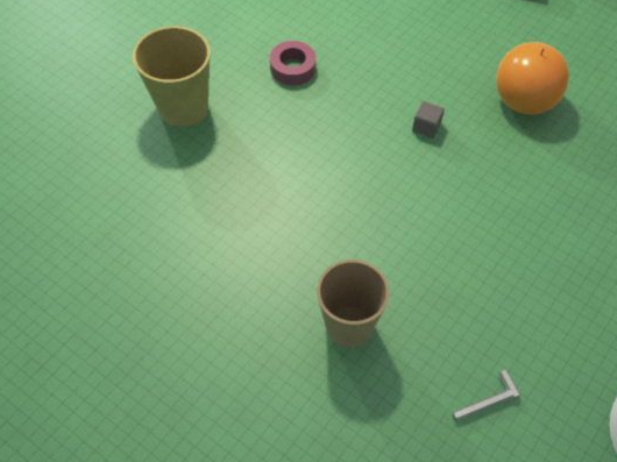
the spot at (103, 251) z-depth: 789 mm
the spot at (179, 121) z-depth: 866 mm
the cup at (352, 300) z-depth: 743 mm
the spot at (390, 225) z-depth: 806 mm
